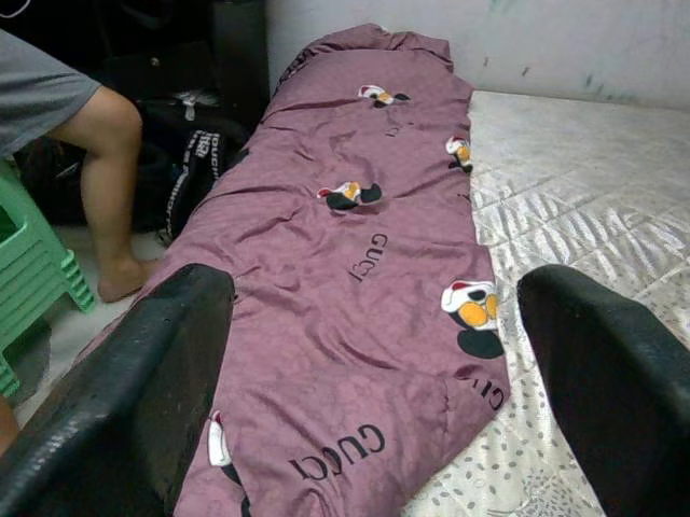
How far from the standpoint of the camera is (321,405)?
0.398 meters

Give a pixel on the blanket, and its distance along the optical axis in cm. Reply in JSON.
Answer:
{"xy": [367, 238], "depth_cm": 66.8}

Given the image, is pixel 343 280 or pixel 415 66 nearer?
pixel 343 280

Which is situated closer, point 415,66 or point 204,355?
point 204,355

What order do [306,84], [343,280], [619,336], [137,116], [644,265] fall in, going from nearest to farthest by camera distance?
[619,336], [343,280], [644,265], [137,116], [306,84]

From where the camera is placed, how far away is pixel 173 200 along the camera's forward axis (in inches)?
44.93

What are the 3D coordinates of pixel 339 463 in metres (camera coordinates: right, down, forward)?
(-0.004, 0.168, 0.353)

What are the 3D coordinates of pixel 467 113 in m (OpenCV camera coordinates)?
(0.308, -0.354, 1.097)

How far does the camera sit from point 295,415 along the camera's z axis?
0.389 metres

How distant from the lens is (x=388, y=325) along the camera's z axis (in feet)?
1.774

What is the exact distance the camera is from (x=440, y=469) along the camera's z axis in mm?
418

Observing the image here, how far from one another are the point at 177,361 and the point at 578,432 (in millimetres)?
72

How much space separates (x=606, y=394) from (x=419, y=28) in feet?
4.571

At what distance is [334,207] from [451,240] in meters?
0.194

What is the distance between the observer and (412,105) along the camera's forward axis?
1.094m

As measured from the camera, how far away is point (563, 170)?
933mm

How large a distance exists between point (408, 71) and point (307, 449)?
106.6cm

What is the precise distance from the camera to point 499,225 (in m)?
0.761
